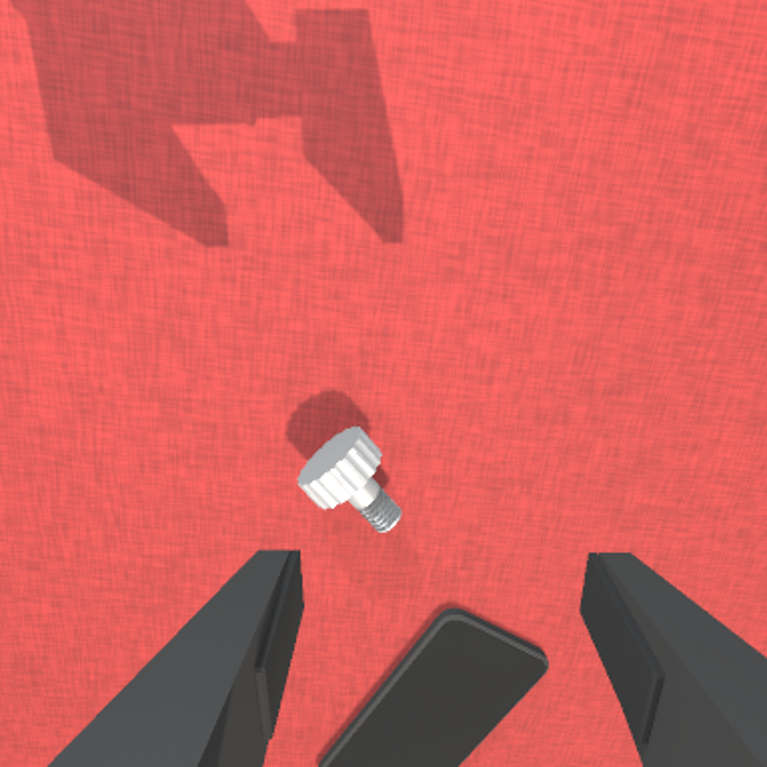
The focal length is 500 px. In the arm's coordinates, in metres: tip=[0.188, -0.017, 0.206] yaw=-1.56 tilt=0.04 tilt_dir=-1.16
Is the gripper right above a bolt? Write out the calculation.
Bolt: at (345, 475)
Spot straight below the gripper: (409, 386)
Gap right in the picture: about -0.029 m
Gap up in the picture: about -0.029 m
Picture right, in the arm's axes = (cos(yaw), sin(yaw)) = (cos(-1.56), sin(-1.56)) = (0.011, -1.000)
Picture up, in the arm's axes = (-sin(yaw), cos(yaw)) = (1.000, 0.011)
Move = gap right * picture right + gap up * picture up = -0.029 * (0.011, -1.000) + (-0.029) * (1.000, 0.011) = (-0.029, 0.029) m
Goal = tip + move = (0.188, -0.017) + (-0.029, 0.029) = (0.159, 0.012) m
Distance to move = sqrt((-0.029)^2 + 0.029^2) = 0.041 m
Lined up (within 0.02 m)? 0.041 >= 0.02, so no
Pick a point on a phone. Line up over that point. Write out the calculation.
Phone: at (441, 697)
Spot straight below the gripper: (409, 386)
Gap right in the picture: about 0.021 m
Gap up in the picture: about -0.193 m
Picture right, in the arm's axes = (cos(yaw), sin(yaw)) = (cos(-1.56), sin(-1.56)) = (0.011, -1.000)
Picture up, in the arm's axes = (-sin(yaw), cos(yaw)) = (1.000, 0.011)
Move = gap right * picture right + gap up * picture up = 0.021 * (0.011, -1.000) + (-0.193) * (1.000, 0.011) = (-0.193, -0.023) m
Goal = tip + move = (0.188, -0.017) + (-0.193, -0.023) = (-0.005, -0.040) m
Distance to move = sqrt((-0.193)^2 + (-0.023)^2) = 0.194 m
Already lined up (within 0.02 m)? 0.194 >= 0.02, so no
